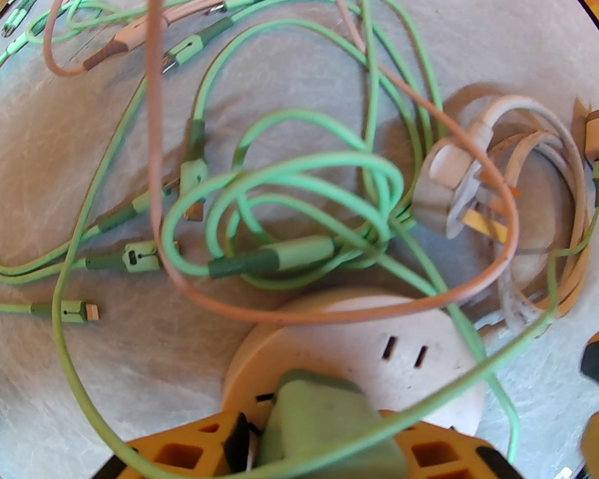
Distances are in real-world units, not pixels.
Pixel (x=295, y=125) and pixel (x=261, y=32): distance? Use a full sentence. Answer: Pixel (x=295, y=125) and pixel (x=261, y=32) sit about 5 cm from each other.
Give me the depth of pixel (x=261, y=32). Use a full sentence. Answer: Pixel (x=261, y=32) appears at a camera distance of 12 cm.
Quick one: depth of pixel (x=311, y=80)? Use a full sentence. Answer: From the lens, pixel (x=311, y=80) is about 13 cm away.
Are the camera and pixel (x=151, y=449) less than 3 cm apart? Answer: No.
Where along the depth axis is pixel (x=295, y=125), counting from the camera? Use a full sentence. Answer: The distance from the camera to pixel (x=295, y=125) is 12 cm.
Where along the depth axis is pixel (x=382, y=301), counting from the camera? Use a full sentence. Answer: The estimated depth of pixel (x=382, y=301) from the camera is 10 cm.
